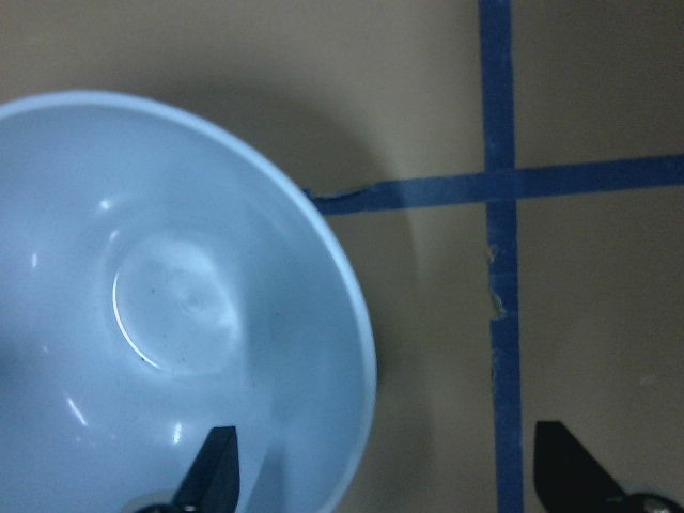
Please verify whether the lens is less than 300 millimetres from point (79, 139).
Yes.
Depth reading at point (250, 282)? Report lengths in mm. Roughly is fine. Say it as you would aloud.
One hundred seventy-two millimetres.
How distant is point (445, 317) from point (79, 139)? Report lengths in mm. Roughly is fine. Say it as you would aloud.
One hundred twenty-nine millimetres.
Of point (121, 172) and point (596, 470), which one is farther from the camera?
Point (121, 172).
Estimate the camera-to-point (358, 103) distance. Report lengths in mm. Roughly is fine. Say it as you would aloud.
One hundred sixty-four millimetres.
